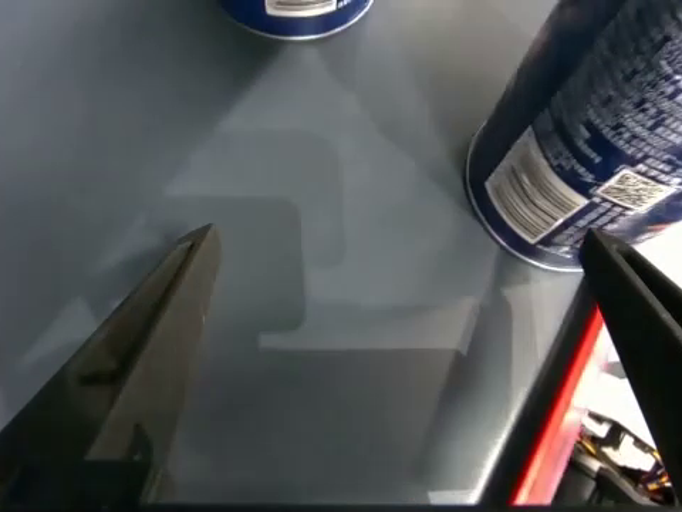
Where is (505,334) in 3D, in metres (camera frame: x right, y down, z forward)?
(0.052, 0.025, 0.145)

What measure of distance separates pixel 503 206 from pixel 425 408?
6.6 centimetres

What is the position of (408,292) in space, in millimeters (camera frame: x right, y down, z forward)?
(22, 12, 150)

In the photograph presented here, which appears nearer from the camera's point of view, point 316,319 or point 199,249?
point 199,249

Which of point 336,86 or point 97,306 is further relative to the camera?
point 336,86

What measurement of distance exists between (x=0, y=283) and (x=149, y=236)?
46mm

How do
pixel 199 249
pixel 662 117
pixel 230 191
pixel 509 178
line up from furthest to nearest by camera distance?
pixel 230 191, pixel 509 178, pixel 199 249, pixel 662 117

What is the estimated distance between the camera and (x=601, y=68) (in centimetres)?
9.1

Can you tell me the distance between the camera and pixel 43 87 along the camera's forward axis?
0.565 ft

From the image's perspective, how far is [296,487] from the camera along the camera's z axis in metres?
0.132

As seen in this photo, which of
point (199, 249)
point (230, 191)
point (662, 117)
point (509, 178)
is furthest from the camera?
point (230, 191)

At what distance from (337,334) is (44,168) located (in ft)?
0.372

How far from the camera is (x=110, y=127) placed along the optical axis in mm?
168

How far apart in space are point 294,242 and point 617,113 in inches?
3.86

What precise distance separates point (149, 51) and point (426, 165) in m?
0.111

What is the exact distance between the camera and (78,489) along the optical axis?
62 millimetres

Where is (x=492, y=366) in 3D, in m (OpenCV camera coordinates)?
(0.047, 0.034, 0.142)

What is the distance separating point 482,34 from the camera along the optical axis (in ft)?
0.598

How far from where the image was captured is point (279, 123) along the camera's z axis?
0.169 metres

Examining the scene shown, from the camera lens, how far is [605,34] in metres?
0.088

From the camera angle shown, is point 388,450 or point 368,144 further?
point 368,144

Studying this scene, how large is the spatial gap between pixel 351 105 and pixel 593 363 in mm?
121

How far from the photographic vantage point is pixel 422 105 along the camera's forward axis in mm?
172
